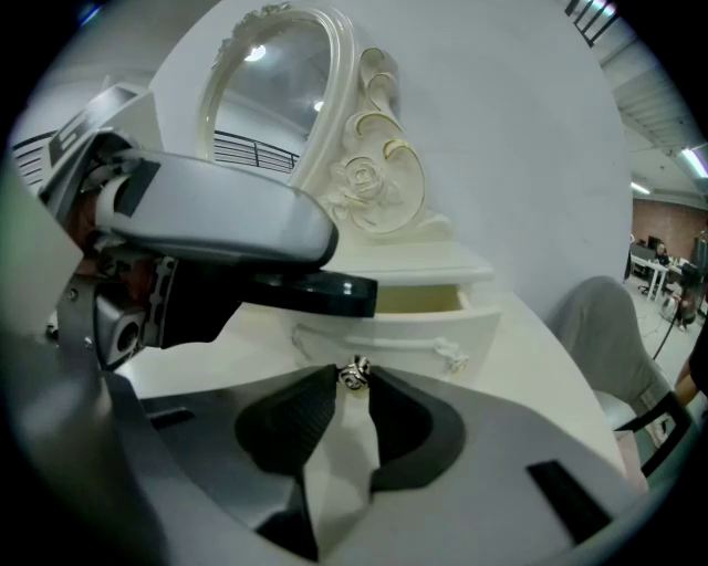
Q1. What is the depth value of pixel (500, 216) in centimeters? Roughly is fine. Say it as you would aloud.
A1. Twenty centimetres.

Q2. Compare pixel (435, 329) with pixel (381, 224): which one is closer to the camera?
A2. Pixel (435, 329).

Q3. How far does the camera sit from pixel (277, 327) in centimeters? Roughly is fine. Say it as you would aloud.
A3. Twenty-four centimetres.

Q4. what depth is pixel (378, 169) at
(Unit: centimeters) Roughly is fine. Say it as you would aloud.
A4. Nineteen centimetres.

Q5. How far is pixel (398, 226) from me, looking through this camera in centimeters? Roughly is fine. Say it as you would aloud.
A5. Twenty-two centimetres.

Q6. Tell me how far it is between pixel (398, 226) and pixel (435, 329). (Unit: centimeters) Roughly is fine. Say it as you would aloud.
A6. Seventeen centimetres.

